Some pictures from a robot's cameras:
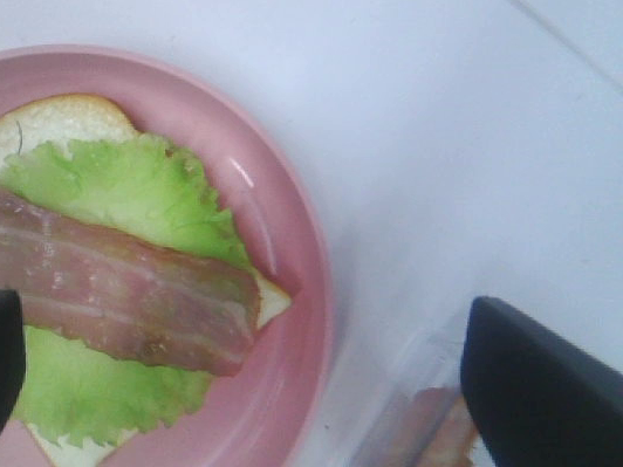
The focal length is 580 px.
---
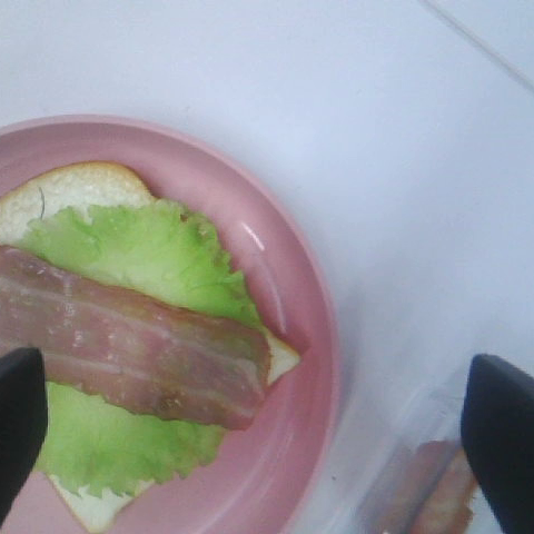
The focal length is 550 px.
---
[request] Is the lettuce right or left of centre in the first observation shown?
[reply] left
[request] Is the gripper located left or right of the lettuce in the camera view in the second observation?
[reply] right
